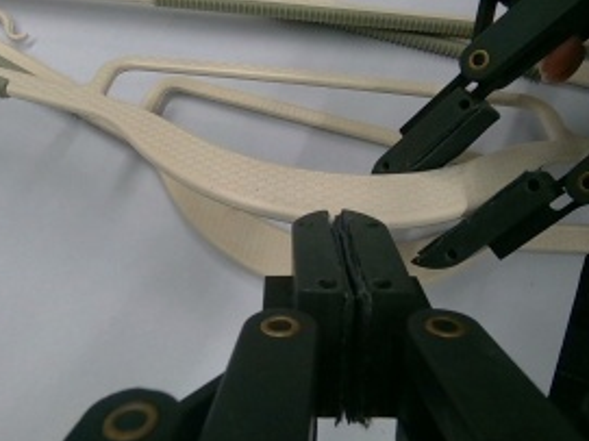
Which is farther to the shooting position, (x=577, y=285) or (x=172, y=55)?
(x=172, y=55)

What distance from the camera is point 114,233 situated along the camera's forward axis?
0.564 feet

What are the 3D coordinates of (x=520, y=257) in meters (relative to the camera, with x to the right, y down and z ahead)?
(0.083, 0.014, 0.174)

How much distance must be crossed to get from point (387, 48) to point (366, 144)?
4.8 centimetres

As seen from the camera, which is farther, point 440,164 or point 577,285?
point 577,285

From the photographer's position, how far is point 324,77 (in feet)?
0.622

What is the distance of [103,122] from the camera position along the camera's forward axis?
5.41 inches

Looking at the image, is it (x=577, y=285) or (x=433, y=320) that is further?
(x=577, y=285)

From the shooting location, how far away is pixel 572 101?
7.79 inches

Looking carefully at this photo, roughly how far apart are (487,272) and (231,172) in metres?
0.106

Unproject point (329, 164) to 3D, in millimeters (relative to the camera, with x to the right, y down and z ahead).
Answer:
(13, -22, 185)

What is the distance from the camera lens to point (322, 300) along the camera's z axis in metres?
0.071

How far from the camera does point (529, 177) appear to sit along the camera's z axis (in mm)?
109

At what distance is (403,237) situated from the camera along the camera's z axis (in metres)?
0.169

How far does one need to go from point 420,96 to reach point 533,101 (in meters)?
0.042

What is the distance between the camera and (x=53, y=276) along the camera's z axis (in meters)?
0.166

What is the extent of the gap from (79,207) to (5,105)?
0.188 ft
